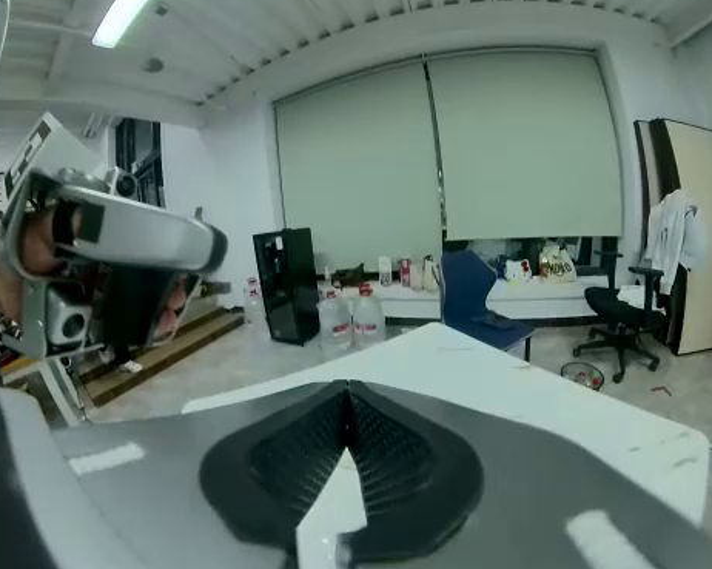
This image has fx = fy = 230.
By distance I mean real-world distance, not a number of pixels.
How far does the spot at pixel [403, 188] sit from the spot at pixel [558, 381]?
2.14 meters
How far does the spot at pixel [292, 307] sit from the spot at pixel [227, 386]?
0.90 meters
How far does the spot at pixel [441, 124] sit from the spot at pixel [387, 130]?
0.54 meters
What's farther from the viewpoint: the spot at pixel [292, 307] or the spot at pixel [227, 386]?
the spot at pixel [292, 307]
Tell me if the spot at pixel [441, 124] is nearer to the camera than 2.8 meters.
yes
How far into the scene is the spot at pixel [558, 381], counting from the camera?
0.38 meters
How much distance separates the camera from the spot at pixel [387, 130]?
2.04 meters
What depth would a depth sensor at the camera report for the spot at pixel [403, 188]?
2.18 meters
